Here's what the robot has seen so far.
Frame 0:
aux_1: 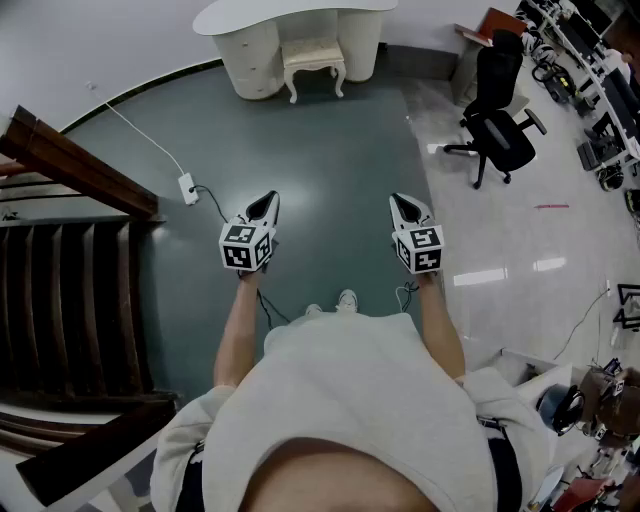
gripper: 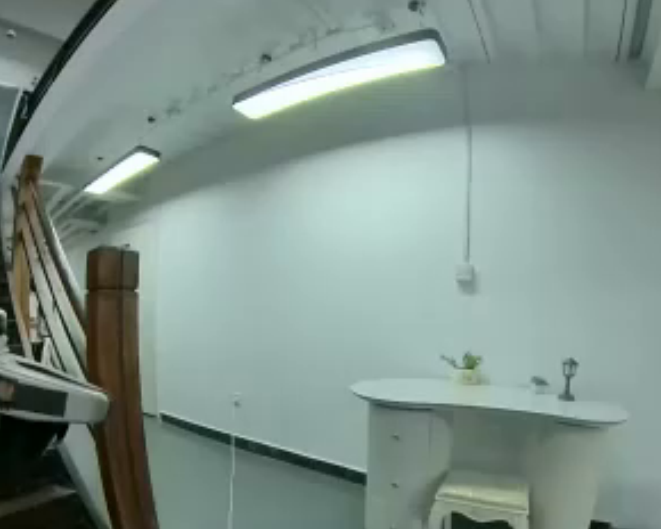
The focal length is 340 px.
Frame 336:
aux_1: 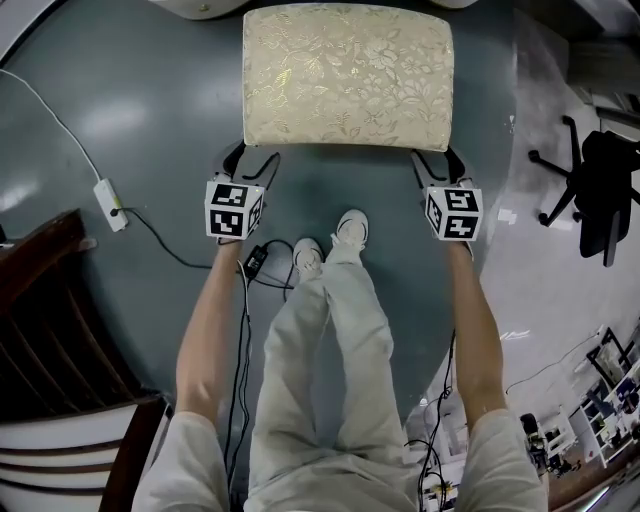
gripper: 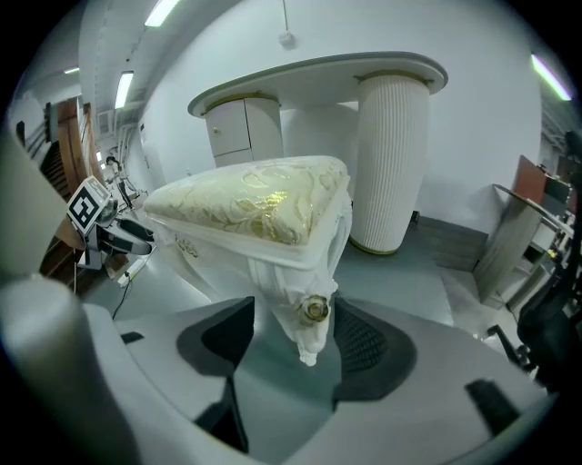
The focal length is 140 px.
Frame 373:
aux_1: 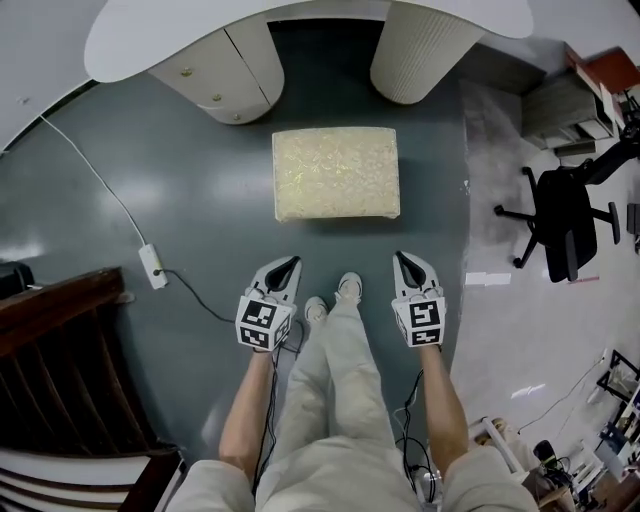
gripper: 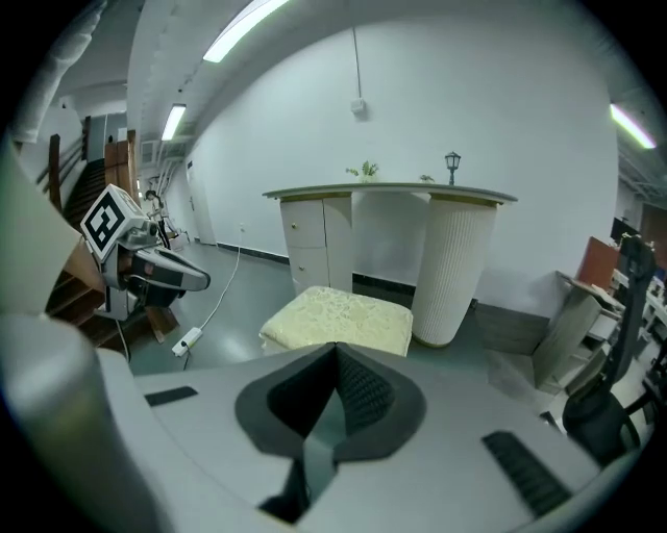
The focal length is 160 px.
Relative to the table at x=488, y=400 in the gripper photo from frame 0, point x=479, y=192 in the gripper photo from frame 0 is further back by 0.63 meters.
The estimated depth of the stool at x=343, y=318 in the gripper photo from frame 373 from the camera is 0.40 meters.
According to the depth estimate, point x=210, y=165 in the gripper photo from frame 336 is 1.44 meters from the camera.
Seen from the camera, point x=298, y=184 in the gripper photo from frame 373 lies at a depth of 1.30 meters.
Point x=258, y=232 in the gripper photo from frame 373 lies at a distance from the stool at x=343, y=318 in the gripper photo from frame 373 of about 1.86 meters.
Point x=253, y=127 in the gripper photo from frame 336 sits 0.52 meters from the camera.
